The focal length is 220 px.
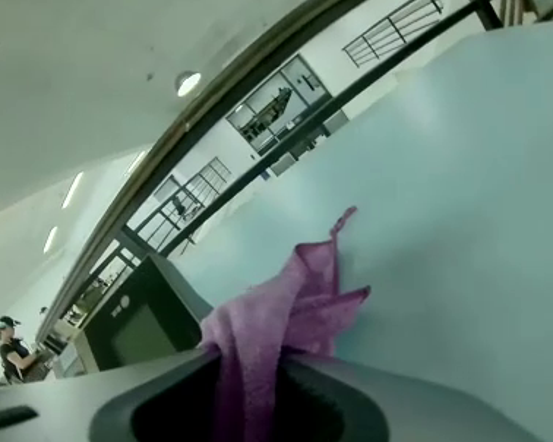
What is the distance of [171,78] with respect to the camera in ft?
11.78

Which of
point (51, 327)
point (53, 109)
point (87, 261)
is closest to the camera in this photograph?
point (87, 261)

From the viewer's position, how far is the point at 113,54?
7.022 ft

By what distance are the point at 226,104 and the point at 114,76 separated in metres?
3.53

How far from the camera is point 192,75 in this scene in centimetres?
289.1

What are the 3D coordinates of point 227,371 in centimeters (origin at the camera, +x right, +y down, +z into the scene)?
(-2.0, 6.6, 8.2)

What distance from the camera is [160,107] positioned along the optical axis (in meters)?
4.03

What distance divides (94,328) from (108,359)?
0.03 meters

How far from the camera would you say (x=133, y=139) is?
3187 millimetres

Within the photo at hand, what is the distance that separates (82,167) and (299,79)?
596.4 cm

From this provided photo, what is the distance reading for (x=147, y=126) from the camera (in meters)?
3.62

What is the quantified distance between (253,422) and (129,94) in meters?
4.44

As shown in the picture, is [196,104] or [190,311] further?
[196,104]

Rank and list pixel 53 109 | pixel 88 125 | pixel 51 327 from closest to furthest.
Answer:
pixel 51 327
pixel 53 109
pixel 88 125

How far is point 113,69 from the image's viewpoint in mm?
2340

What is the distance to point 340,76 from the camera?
5.58 m

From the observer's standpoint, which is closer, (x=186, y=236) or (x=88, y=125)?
(x=186, y=236)

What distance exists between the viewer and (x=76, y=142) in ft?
6.72

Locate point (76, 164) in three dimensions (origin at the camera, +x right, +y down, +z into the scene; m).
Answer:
(-2.362, -0.740, 1.990)

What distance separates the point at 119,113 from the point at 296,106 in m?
4.96

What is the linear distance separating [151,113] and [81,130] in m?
1.98

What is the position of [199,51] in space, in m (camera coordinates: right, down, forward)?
(-1.364, -3.312, 3.564)

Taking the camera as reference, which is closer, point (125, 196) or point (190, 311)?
point (190, 311)
